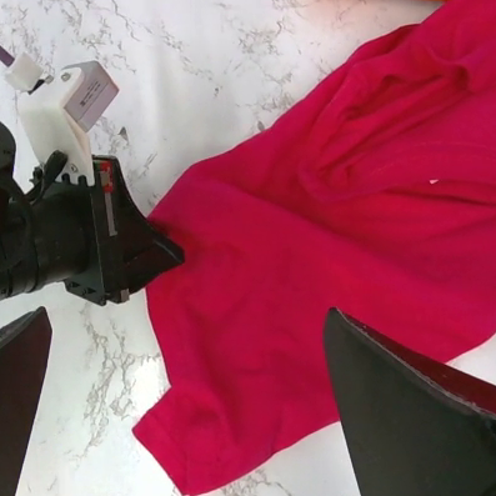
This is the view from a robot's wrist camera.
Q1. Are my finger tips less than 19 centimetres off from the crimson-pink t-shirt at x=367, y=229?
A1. Nope

